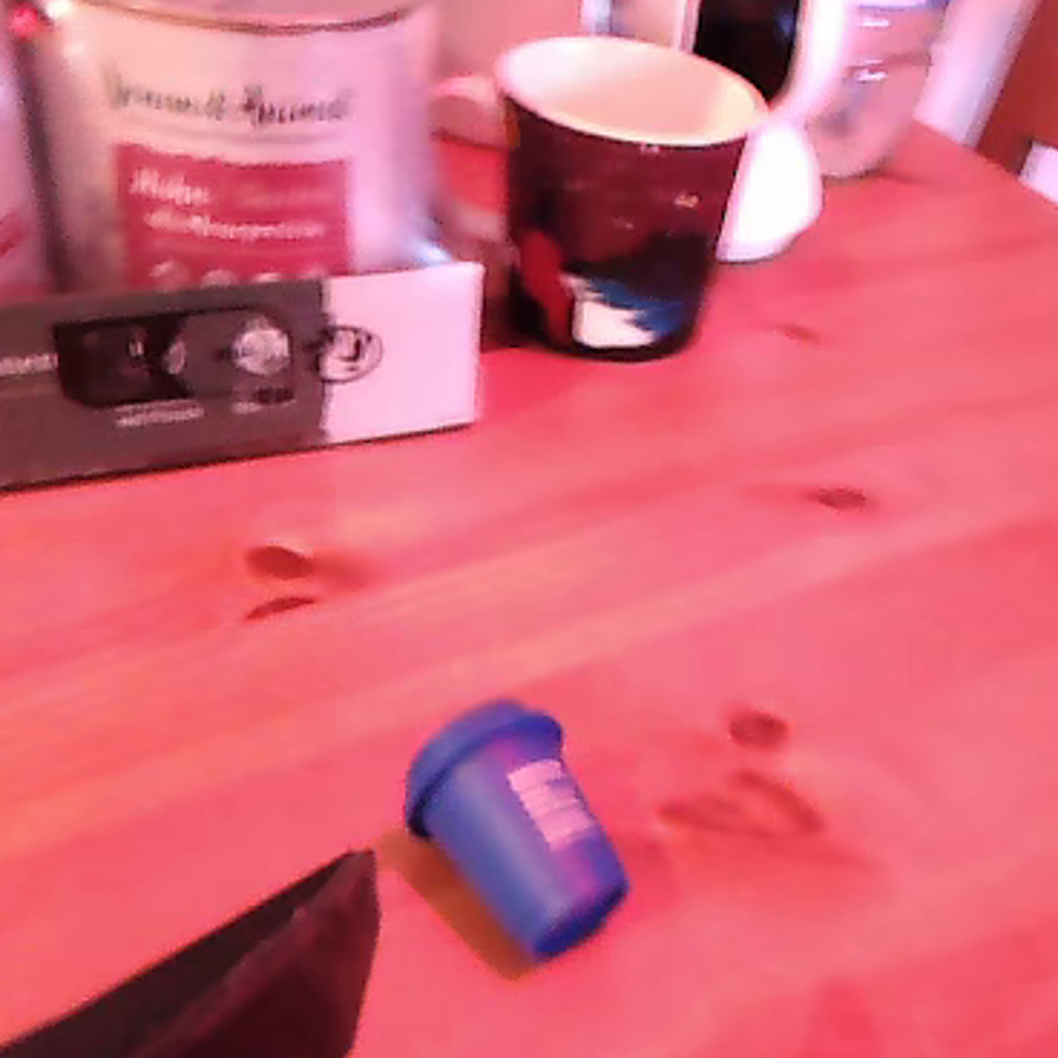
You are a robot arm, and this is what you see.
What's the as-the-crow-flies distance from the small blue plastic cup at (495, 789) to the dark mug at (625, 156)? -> Close to 8.6 inches.
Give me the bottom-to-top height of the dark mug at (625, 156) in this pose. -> It's 3.2 inches tall.
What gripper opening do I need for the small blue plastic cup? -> Probably around 1.1 inches.
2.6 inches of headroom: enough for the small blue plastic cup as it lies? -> yes
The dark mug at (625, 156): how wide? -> Roughly 2.7 inches.
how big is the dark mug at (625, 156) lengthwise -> around 4.2 inches
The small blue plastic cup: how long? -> I'd say 1.9 inches.
